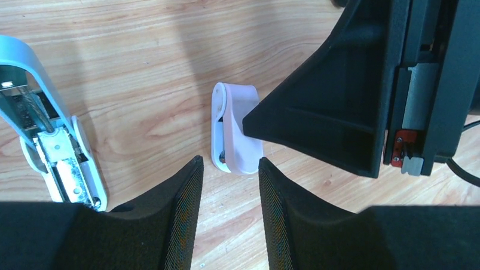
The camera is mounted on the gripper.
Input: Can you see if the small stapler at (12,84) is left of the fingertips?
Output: Yes
